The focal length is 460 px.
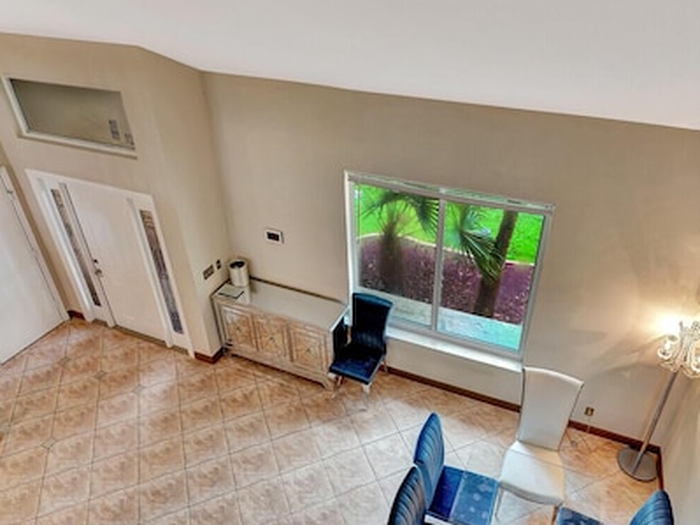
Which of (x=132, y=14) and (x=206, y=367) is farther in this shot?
(x=206, y=367)

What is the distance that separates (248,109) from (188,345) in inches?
102

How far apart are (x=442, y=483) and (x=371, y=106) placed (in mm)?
2807

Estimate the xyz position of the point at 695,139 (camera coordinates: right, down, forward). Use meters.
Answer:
(2.16, -0.77, 2.63)

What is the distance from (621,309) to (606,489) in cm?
150

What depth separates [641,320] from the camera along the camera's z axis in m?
3.32

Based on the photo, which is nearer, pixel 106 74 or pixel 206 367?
pixel 106 74

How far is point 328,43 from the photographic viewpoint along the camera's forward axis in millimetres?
1998

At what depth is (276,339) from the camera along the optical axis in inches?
183

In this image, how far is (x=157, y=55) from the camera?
3.57 metres

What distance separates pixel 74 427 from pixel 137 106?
2.93 m

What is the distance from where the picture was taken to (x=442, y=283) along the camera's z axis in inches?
164

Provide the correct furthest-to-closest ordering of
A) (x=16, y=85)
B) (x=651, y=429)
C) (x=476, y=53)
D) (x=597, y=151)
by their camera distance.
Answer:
(x=16, y=85), (x=651, y=429), (x=597, y=151), (x=476, y=53)

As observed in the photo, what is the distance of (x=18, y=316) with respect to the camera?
5156 mm

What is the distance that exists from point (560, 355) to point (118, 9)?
12.7 feet

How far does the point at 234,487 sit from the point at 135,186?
8.80 ft

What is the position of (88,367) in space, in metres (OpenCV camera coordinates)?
(-2.68, 1.07, 5.07)

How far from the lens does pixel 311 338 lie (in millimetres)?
4411

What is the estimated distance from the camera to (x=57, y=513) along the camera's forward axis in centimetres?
378

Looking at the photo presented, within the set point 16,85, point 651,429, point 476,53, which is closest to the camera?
point 476,53

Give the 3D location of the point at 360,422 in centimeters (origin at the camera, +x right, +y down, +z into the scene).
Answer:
(12, 147, 431)

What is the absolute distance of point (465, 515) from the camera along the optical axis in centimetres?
300

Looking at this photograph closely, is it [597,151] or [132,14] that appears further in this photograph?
[597,151]
